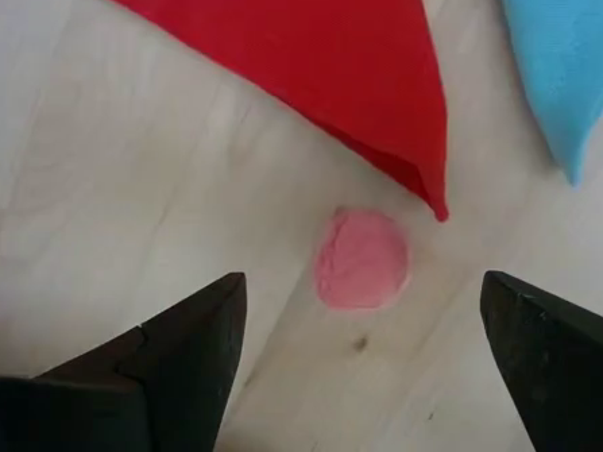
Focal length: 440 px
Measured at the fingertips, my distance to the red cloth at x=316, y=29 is 6.9 cm.
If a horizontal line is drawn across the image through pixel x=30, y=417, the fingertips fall above it.
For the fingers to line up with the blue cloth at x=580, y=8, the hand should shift 6.2 cm right.
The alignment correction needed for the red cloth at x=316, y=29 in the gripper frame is 0.9 cm left and 6.2 cm up.
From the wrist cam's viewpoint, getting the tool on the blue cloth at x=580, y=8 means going up.
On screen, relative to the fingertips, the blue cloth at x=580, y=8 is higher.
